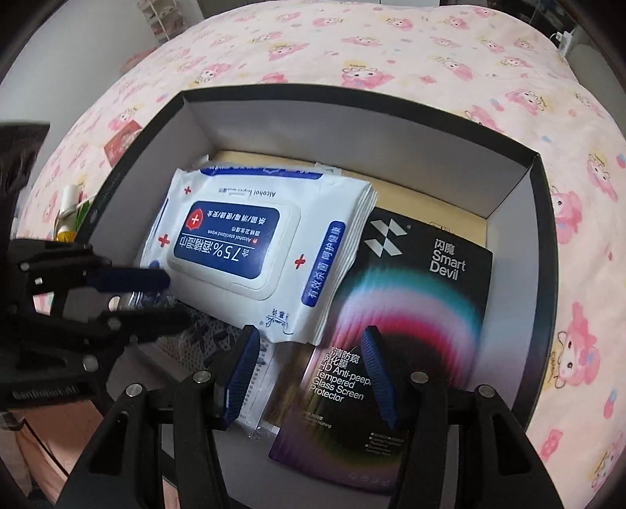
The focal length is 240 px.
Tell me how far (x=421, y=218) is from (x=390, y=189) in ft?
0.113

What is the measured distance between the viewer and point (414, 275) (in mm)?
139

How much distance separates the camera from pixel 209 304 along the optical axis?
0.138 meters

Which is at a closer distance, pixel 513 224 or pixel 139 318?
pixel 139 318

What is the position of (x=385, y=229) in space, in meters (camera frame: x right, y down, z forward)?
(0.049, -0.025, 0.150)

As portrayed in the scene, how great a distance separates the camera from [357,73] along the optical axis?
26.7 centimetres

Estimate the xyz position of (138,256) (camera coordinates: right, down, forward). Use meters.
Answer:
(-0.159, -0.011, 0.183)

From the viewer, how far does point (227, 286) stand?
0.432 ft

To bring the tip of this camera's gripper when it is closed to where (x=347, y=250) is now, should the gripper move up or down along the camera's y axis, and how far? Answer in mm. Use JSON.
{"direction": "up", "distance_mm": 45}

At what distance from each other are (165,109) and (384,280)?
0.228 metres

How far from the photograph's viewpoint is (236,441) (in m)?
0.139

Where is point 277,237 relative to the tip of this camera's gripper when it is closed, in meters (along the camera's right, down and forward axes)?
(-0.019, -0.053, 0.001)

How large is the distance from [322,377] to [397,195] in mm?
143

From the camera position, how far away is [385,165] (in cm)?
16.8

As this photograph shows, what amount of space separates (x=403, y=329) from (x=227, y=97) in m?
0.211

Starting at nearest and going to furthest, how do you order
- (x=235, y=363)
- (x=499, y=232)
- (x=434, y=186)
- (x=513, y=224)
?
(x=235, y=363), (x=513, y=224), (x=499, y=232), (x=434, y=186)

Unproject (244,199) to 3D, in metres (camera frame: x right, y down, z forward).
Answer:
(-0.042, -0.043, 0.145)

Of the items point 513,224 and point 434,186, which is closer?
point 513,224

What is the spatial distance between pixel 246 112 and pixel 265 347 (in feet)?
0.586

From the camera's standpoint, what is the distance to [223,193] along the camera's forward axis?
152 mm

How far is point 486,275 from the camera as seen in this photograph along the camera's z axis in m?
0.132

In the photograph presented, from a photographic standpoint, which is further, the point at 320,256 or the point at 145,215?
the point at 145,215

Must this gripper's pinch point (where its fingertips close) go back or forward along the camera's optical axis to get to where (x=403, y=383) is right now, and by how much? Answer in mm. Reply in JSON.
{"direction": "back", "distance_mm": 55}

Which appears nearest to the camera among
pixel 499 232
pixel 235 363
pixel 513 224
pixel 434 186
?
pixel 235 363

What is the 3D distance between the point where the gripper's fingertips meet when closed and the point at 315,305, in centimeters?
2.4

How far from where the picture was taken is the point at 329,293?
0.394 ft

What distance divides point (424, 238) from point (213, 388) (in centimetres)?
14.4
